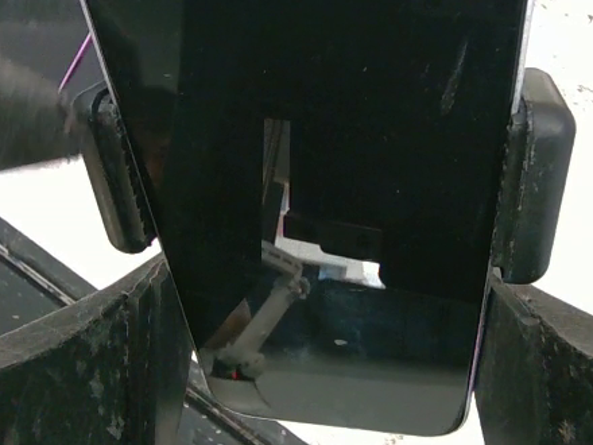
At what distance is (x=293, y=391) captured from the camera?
0.138 m

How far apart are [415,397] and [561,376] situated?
0.195 feet

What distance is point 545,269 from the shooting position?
97mm

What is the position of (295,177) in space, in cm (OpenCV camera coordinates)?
(0.0, -0.9, 10.1)

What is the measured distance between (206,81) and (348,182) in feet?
0.103

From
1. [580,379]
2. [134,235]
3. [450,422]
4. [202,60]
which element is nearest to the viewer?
[580,379]

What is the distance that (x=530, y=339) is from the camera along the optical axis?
88mm

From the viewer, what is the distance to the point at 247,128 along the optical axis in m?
0.097

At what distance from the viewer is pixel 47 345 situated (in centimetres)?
8.4

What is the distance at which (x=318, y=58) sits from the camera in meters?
0.086

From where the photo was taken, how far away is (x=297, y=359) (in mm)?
131

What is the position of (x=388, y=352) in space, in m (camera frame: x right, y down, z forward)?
(0.022, 0.030, 0.123)

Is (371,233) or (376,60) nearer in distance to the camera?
(376,60)

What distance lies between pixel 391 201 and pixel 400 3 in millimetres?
37

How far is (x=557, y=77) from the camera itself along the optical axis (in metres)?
0.298

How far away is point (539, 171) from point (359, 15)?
0.129 ft

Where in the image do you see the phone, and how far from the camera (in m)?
(317, 131), 0.095 m

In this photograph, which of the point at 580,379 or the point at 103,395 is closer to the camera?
the point at 580,379
